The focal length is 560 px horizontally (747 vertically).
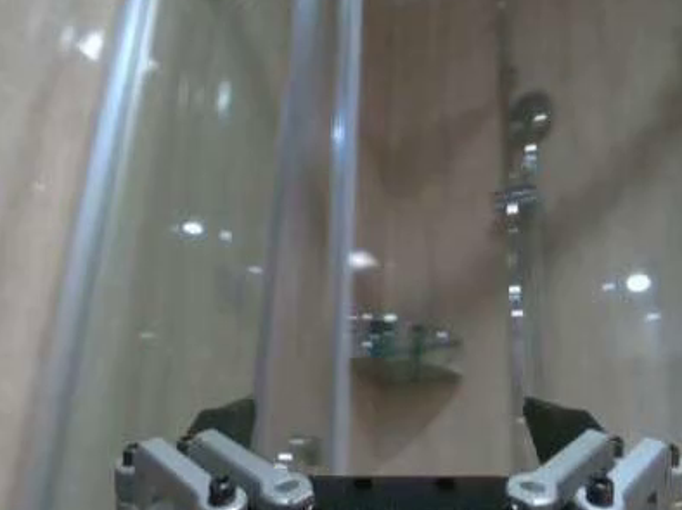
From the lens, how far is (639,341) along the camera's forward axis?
1111mm

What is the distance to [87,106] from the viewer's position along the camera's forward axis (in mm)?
828

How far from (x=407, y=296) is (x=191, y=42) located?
0.742m

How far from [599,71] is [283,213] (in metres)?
1.012

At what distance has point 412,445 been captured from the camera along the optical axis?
4.427 feet

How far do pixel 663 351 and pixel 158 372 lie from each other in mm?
931

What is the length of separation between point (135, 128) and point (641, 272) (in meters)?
0.984

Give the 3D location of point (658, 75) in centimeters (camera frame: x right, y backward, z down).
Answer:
(69.9, -120.1, -29.8)

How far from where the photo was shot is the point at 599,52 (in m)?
1.291

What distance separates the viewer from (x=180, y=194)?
0.939 meters

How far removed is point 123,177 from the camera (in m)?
0.835

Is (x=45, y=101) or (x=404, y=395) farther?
(x=404, y=395)

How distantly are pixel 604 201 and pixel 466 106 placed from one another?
0.420m

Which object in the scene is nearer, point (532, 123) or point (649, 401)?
point (649, 401)

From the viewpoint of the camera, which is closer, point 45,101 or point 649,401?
point 45,101

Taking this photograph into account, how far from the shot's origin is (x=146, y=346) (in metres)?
0.865

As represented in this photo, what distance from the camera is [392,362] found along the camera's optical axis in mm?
1333

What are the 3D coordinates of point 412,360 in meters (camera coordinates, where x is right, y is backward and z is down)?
(0.168, -1.326, 0.181)

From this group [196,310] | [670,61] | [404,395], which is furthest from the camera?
[404,395]

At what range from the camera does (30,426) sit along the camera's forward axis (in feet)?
2.423

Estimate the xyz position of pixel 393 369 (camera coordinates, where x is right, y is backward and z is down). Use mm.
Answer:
(126, -1361, 201)

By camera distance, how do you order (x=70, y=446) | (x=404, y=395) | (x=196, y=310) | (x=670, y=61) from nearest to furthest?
(x=70, y=446) < (x=196, y=310) < (x=670, y=61) < (x=404, y=395)

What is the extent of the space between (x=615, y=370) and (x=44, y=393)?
3.322 ft
